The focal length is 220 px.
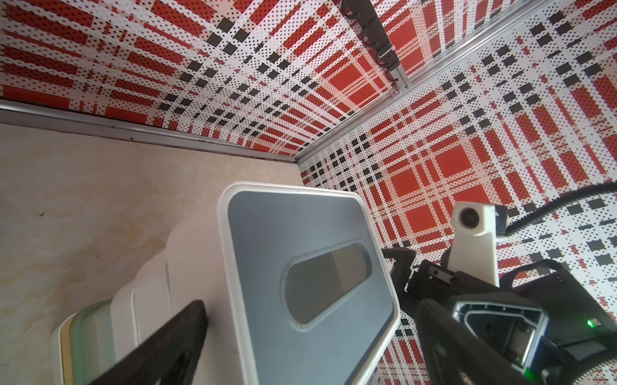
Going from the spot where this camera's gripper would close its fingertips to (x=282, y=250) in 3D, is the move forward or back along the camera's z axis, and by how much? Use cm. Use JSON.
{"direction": "forward", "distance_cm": 2.0}

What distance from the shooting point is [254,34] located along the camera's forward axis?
1.237ft

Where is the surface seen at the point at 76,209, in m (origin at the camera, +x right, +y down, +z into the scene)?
(-0.361, 0.027, 0.333)

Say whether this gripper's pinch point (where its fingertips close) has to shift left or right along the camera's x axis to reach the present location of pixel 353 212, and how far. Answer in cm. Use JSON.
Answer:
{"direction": "right", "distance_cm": 3.9}

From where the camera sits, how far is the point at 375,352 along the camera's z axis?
0.15 meters

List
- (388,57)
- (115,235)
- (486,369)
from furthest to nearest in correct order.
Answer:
(388,57) > (115,235) > (486,369)

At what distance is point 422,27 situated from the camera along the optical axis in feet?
1.56

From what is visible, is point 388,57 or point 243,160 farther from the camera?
point 243,160

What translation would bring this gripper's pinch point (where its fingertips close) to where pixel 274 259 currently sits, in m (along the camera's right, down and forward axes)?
(-0.019, -0.019, 0.013)

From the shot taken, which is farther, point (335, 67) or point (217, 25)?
point (335, 67)

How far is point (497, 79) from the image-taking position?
1.832ft

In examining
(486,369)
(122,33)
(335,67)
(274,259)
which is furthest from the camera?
(335,67)

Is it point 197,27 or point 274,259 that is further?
point 197,27

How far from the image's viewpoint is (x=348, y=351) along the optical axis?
129 millimetres

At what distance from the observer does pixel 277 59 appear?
44.4 centimetres

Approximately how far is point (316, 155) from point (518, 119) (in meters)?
0.60

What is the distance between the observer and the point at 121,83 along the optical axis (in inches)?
15.30

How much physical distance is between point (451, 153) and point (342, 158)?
1.126ft

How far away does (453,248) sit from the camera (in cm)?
25.5

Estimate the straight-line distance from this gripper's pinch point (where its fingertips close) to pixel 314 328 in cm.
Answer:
2.6

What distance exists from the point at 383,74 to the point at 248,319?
0.66 meters

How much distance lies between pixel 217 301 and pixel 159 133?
1.724ft

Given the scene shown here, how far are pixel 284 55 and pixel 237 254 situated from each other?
0.45 meters

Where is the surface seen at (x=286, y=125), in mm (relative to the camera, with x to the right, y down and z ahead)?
(-78, -194, 691)

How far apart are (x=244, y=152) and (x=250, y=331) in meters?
0.64

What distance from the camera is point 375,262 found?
201mm

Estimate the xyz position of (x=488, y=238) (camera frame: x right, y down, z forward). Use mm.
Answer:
(187, 48, 228)
